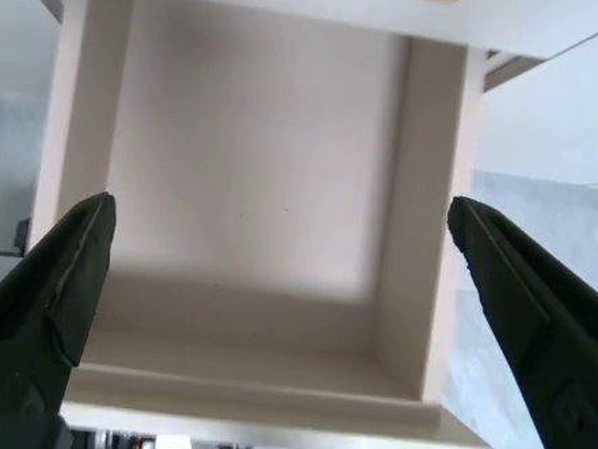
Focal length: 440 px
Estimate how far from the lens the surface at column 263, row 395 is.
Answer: About 0.365m
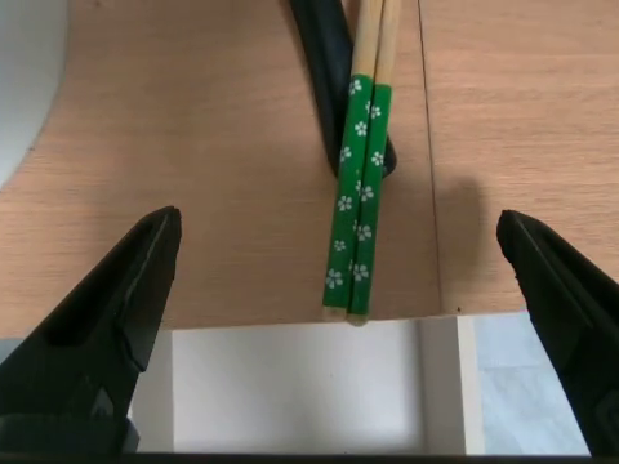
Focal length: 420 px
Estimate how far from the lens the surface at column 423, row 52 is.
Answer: About 0.151m
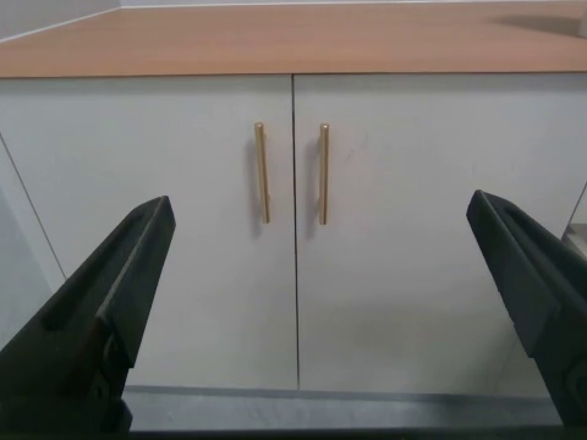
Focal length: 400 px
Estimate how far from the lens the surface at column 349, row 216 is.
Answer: About 0.556m
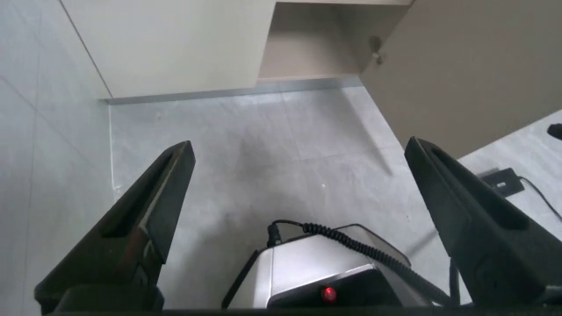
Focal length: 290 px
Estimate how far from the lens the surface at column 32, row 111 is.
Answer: About 0.431m
